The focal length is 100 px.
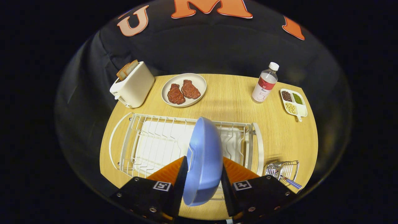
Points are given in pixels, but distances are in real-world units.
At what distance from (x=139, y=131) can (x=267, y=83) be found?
0.473 m

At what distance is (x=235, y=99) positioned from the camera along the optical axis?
0.366 metres

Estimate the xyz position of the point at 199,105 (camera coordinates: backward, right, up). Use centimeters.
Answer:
(-36.7, -0.8, 4.3)

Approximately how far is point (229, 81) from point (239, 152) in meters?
0.333

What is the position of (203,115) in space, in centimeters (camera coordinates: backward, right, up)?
(-34.3, 0.4, 0.1)

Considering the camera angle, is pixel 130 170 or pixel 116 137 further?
pixel 116 137

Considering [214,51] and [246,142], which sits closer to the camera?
[246,142]

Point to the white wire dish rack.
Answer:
(146, 140)

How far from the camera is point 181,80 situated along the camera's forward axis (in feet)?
1.432

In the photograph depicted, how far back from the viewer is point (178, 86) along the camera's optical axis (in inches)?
16.43

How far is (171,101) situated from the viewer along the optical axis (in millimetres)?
371

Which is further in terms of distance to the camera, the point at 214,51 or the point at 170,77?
the point at 170,77

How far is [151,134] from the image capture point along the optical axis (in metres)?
0.318

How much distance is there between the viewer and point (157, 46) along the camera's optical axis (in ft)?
1.298

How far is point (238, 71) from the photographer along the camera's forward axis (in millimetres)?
481

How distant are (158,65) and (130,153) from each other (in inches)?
23.37

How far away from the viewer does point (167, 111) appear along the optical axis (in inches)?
14.49

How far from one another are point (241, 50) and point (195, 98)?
34.7cm
